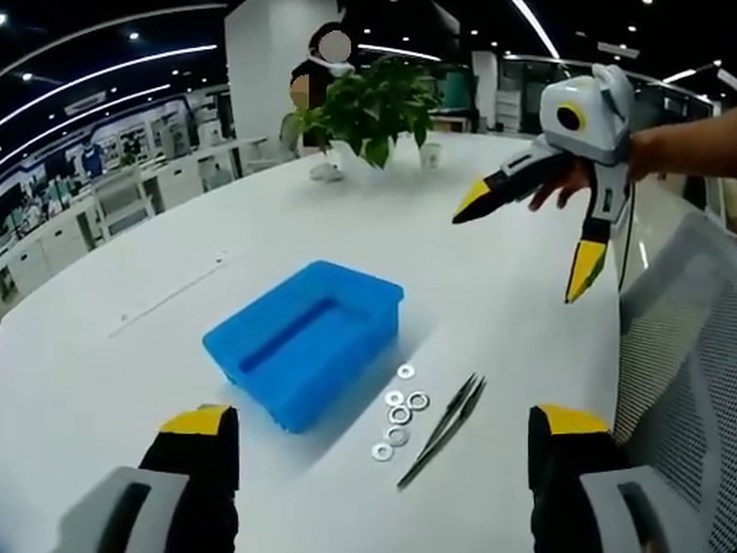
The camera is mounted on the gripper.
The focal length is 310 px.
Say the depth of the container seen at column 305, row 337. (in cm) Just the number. 31.8
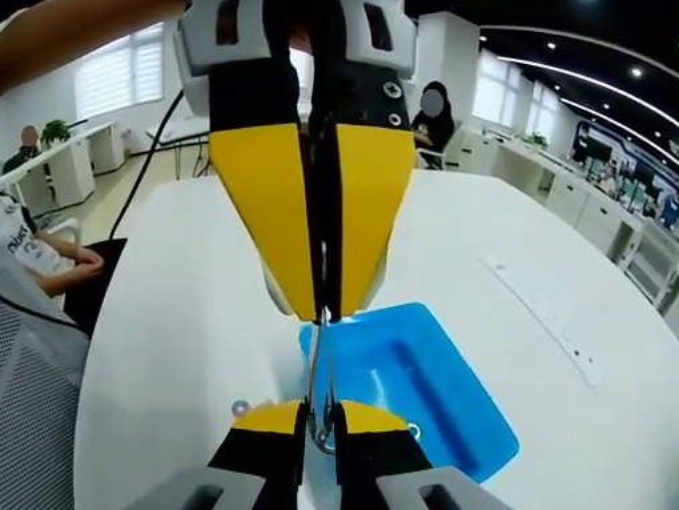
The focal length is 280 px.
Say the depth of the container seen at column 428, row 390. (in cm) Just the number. 22.8
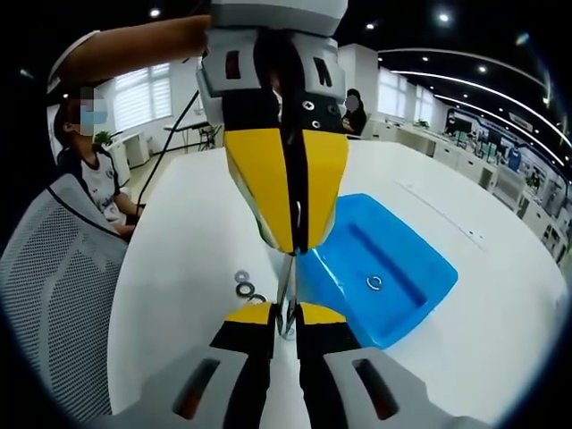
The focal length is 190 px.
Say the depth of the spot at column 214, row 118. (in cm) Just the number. 6.8
